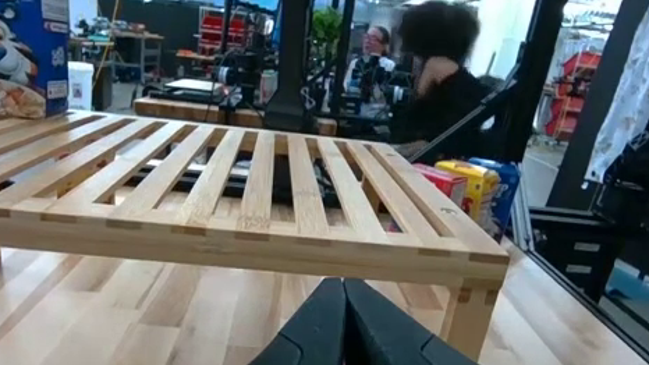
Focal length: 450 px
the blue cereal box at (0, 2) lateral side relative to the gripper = left
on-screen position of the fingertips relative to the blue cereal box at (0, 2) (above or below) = below
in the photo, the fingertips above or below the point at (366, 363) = above
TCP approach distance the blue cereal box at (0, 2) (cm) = 26
